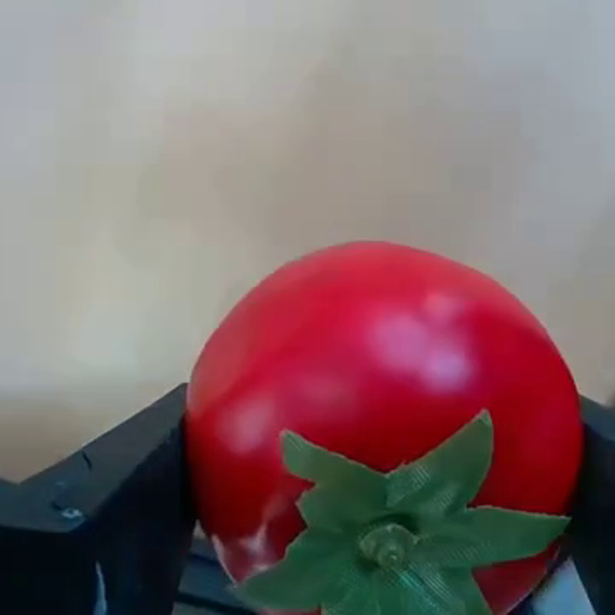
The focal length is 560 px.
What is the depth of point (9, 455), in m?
0.223
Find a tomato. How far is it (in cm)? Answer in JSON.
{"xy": [378, 344], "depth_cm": 7.3}
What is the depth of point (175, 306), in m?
0.193
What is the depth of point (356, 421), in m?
0.072
